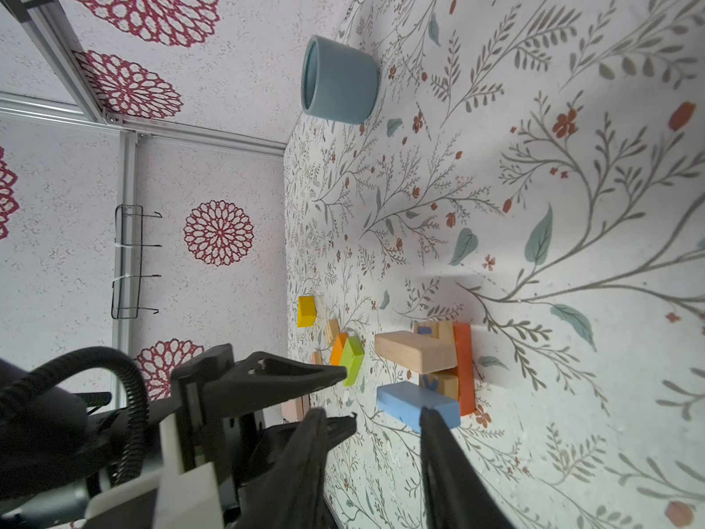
Find the depth of the red-orange block seen at x=462, y=366.
A. 21.0cm
B. 33.0cm
C. 51.9cm
A
farther from camera: the yellow wedge seen at x=306, y=311 or pixel x=612, y=171?
A. pixel x=612, y=171
B. the yellow wedge seen at x=306, y=311
B
Depth estimate for pixel x=344, y=209, please.
A. 43.9cm
B. 122.4cm
C. 86.9cm
D. 61.7cm
A
Find the depth of pixel x=480, y=201.
A. 11.0cm
B. 20.6cm
B
How much distance separates the camera from pixel x=596, y=126?
A. 25.3cm
B. 13.7cm
B
